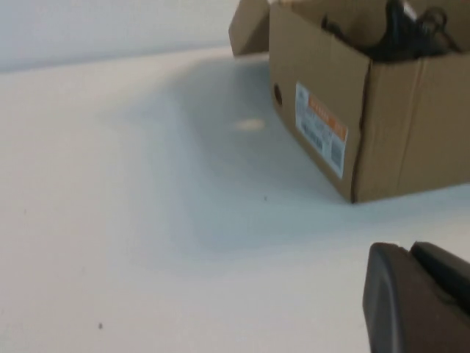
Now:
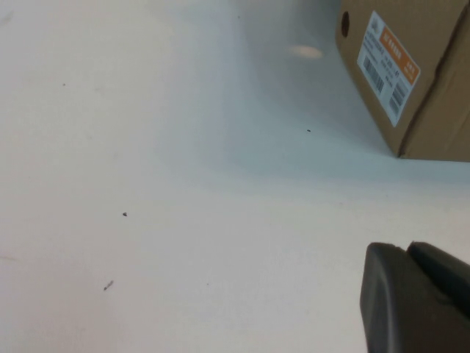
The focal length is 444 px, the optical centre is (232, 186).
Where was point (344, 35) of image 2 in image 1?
[280, 103]
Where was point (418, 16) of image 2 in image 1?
[333, 83]
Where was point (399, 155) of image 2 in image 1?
[352, 202]
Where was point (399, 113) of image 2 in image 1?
[341, 166]
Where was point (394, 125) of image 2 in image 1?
[340, 177]
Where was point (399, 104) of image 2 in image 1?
[339, 159]
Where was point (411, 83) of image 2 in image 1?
[343, 140]
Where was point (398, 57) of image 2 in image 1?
[327, 119]
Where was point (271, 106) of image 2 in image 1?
[229, 184]
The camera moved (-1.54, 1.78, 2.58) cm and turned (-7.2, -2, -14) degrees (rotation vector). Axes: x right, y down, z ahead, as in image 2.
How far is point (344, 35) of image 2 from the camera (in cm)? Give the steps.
Same point in image 1: (280, 103)
Lens distortion: small
Corrected for the turn = (280, 103) rotated by (7.2, 2, 14) degrees = (324, 60)
Shift in y = 60 - 35 = 25 px
Pixels from centre = 60 - 186 = -126 px
Depth = (focal length · move down - pixels from centre · move ahead) / shift = (444 · 1.78 - (-126) · 2.58) / 25 = (790.32 - (-325.08)) / 25 = 1115.4 / 25 = 44.6 cm
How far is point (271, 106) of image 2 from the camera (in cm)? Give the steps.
Same point in image 1: (229, 184)
Lens distortion: small
Corrected for the turn = (229, 184) rotated by (7.2, 2, 14) degrees = (252, 130)
Shift in y = 130 - 106 = 24 px
Pixels from centre = 130 - 186 = -56 px
Depth = (focal length · move down - pixels from centre · move ahead) / shift = (444 · 1.78 - (-56) · 2.58) / 24 = (790.32 - (-144.48)) / 24 = 934.8 / 24 = 38.9 cm
